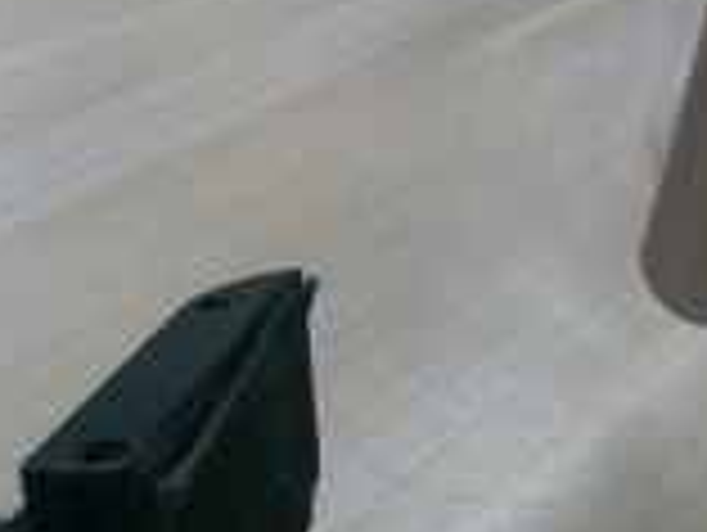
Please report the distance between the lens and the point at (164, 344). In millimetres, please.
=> Around 88 millimetres.
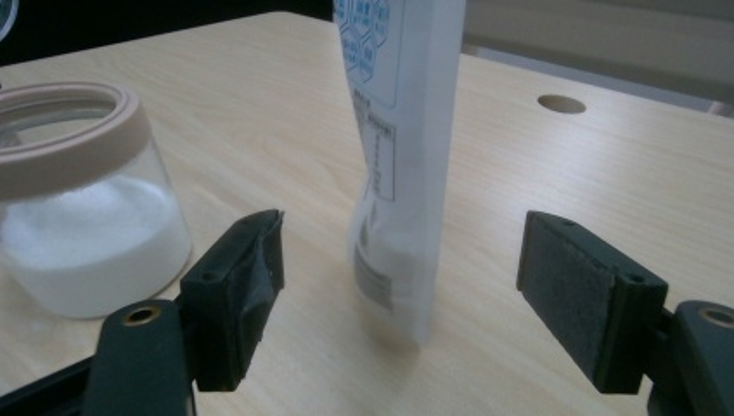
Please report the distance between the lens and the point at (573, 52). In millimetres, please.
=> Around 1121 millimetres.
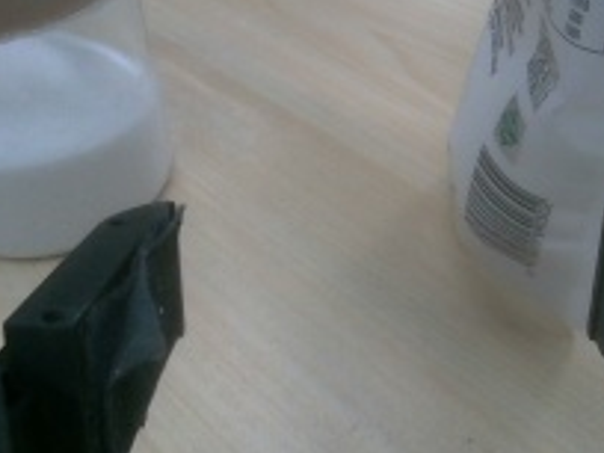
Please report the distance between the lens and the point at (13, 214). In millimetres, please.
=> Around 186 millimetres.
